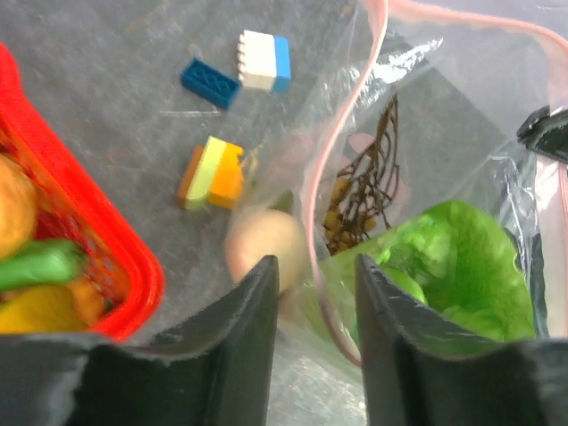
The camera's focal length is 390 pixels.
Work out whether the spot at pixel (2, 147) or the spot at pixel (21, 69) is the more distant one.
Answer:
spot at pixel (21, 69)
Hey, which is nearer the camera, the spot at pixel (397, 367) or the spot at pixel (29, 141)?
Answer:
spot at pixel (397, 367)
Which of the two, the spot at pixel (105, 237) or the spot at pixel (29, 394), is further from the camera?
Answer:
spot at pixel (105, 237)
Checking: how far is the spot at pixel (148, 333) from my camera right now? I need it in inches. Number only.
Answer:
15.2
